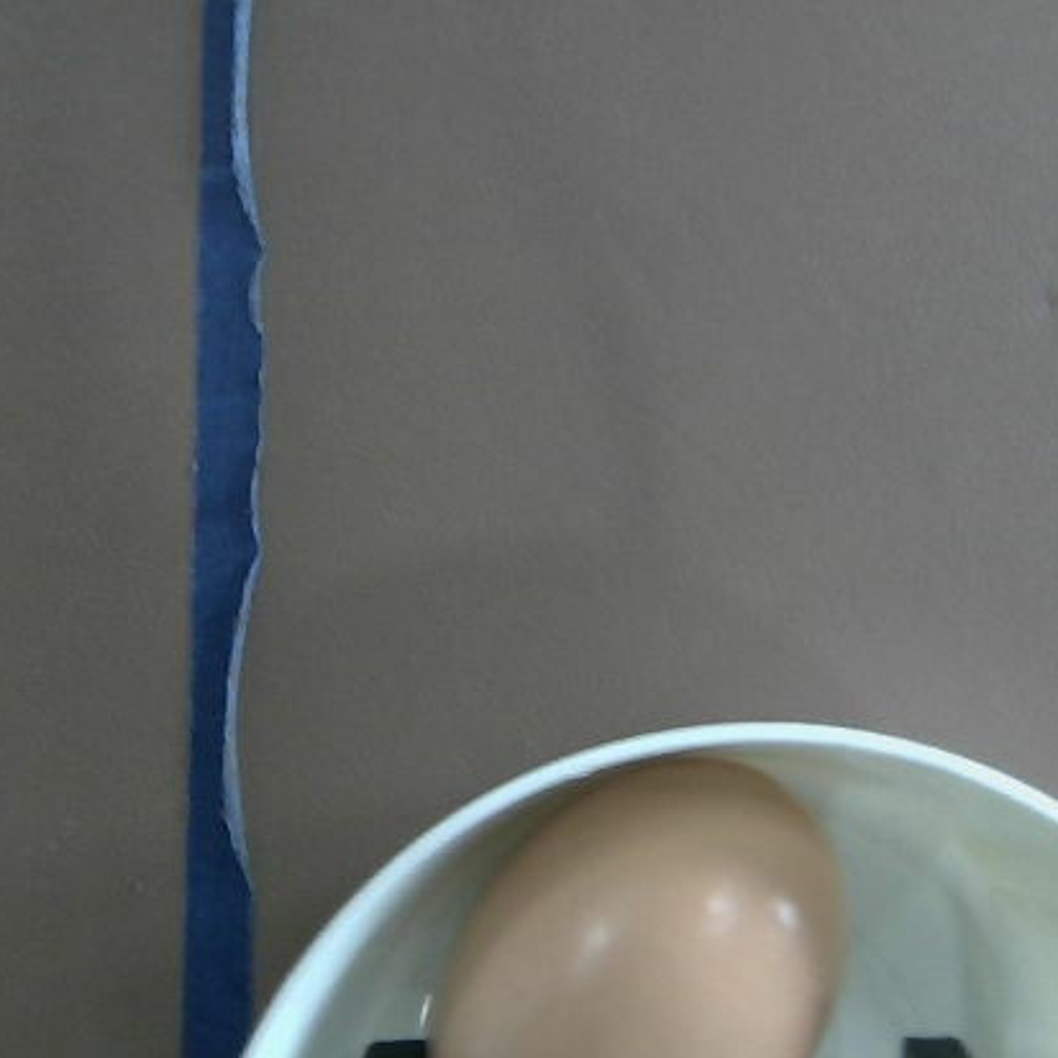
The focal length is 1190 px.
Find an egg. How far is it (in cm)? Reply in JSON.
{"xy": [667, 920], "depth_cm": 13.3}
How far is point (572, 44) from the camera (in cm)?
18.0
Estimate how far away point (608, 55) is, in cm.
18.0
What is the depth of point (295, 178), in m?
0.179
